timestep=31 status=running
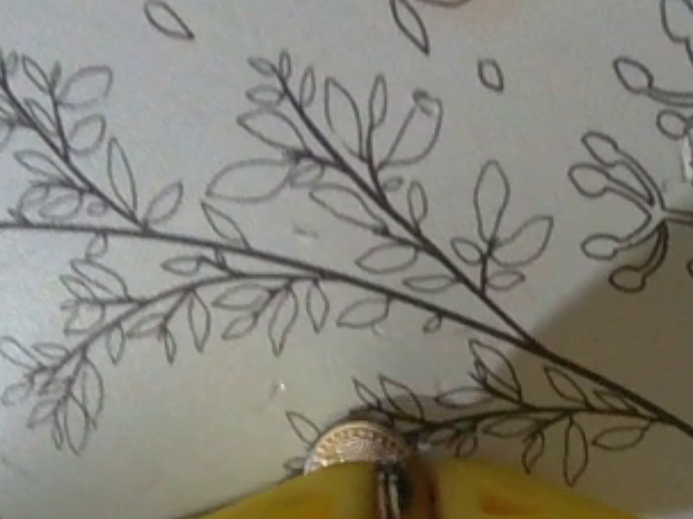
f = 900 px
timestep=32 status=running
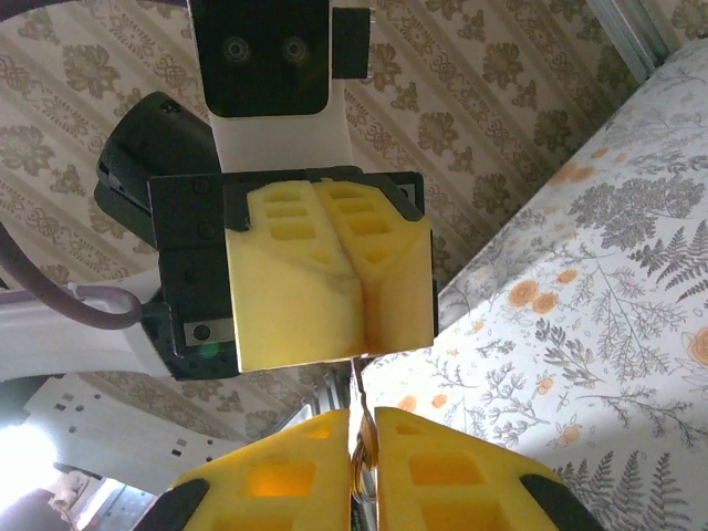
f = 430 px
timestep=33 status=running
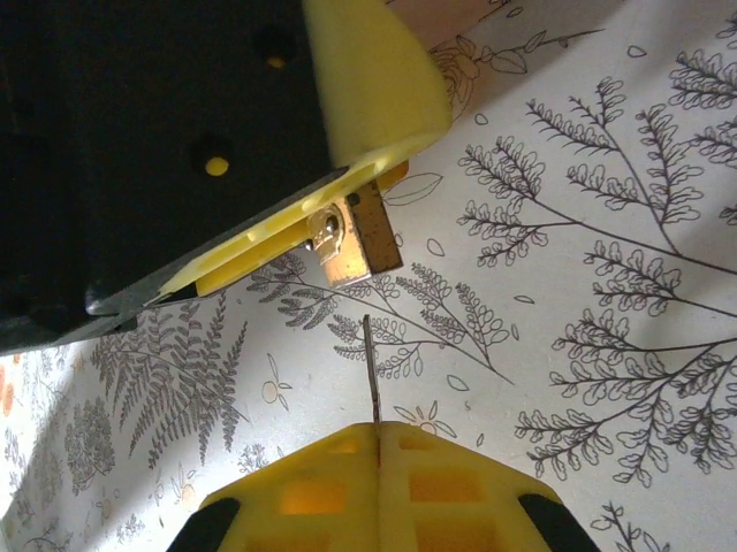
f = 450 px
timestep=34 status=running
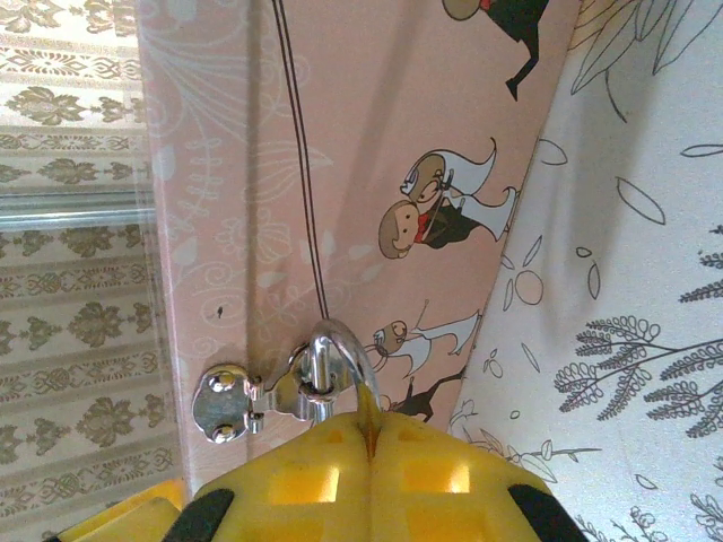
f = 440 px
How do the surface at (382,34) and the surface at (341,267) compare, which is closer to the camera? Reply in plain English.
Of the surface at (382,34) and the surface at (341,267), the camera is closer to the surface at (382,34).
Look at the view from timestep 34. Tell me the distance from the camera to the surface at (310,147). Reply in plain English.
In camera coordinates, the surface at (310,147) has a depth of 76 mm.
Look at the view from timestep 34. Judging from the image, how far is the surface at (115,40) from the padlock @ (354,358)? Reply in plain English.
The distance of the surface at (115,40) from the padlock @ (354,358) is about 477 mm.
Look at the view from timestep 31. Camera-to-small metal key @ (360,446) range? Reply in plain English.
The camera depth at the small metal key @ (360,446) is 98 mm.
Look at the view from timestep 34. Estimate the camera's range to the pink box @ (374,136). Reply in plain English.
Seen from the camera, the pink box @ (374,136) lies at a depth of 81 mm.
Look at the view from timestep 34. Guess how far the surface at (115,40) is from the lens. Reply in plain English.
The camera depth at the surface at (115,40) is 426 mm.
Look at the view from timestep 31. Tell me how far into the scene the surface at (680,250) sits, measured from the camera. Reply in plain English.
The camera depth at the surface at (680,250) is 85 mm.
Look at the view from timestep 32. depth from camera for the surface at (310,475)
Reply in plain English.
The range from the camera to the surface at (310,475) is 71 mm.
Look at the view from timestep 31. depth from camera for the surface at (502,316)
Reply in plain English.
The surface at (502,316) appears at a camera distance of 91 mm.
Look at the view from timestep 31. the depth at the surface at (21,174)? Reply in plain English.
The distance between the camera and the surface at (21,174) comes out to 96 mm.
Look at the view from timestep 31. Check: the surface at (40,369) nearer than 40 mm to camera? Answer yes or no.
no
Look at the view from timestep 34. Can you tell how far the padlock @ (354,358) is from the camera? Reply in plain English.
Relative to the camera, the padlock @ (354,358) sits at a depth of 93 mm.
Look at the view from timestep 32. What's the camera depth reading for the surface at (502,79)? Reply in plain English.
From where the picture was taken, the surface at (502,79) is about 668 mm away.
